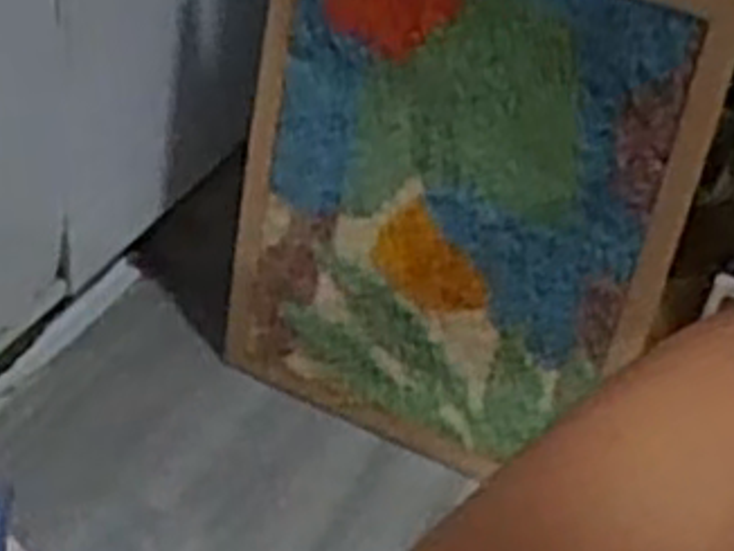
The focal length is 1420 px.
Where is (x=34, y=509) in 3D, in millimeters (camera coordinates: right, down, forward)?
(-209, 148, 883)

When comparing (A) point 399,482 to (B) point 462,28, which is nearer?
(B) point 462,28

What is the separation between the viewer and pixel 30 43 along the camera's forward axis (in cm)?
92.1

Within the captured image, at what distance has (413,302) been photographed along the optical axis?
3.047 ft

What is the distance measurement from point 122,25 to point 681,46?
0.406 m

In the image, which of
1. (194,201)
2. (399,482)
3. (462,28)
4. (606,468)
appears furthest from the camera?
(194,201)

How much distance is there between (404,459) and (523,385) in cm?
10.7

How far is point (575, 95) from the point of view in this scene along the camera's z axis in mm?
823

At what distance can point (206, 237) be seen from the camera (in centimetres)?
111.5

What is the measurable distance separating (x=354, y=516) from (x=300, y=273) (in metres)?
0.168

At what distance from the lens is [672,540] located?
1.114ft

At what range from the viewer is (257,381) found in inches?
41.24

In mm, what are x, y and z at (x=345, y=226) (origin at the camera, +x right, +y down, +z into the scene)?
(-14, -32, 936)

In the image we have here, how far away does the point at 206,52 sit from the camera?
3.647 ft

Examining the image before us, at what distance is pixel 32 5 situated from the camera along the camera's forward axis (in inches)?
34.96

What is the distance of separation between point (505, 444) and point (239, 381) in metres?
0.211

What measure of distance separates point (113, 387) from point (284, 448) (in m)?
0.136

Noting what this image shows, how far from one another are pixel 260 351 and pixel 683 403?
0.687m

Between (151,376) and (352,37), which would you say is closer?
(352,37)

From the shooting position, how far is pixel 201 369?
106.1cm

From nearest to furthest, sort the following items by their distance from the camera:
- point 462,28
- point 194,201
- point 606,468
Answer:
point 606,468
point 462,28
point 194,201

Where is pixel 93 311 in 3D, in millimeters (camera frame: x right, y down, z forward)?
(-205, 27, 1057)

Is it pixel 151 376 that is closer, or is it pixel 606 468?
pixel 606 468
